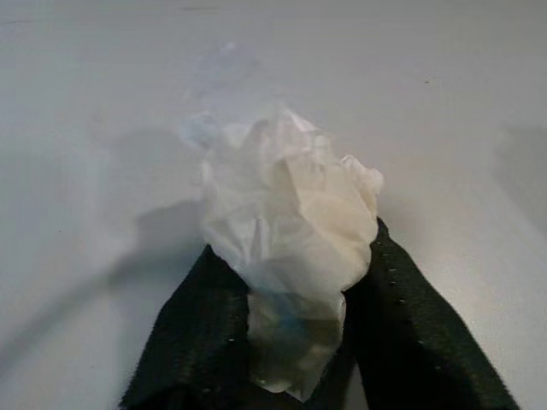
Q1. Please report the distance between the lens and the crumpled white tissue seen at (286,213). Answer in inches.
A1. 2.6 inches

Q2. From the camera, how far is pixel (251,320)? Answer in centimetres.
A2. 6.8 centimetres

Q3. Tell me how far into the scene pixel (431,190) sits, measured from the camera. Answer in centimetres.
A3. 13.0 centimetres

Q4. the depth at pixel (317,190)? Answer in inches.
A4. 2.7 inches

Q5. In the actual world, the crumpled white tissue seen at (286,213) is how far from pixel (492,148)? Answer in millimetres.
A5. 123 millimetres

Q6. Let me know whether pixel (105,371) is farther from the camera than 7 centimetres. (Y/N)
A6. Y

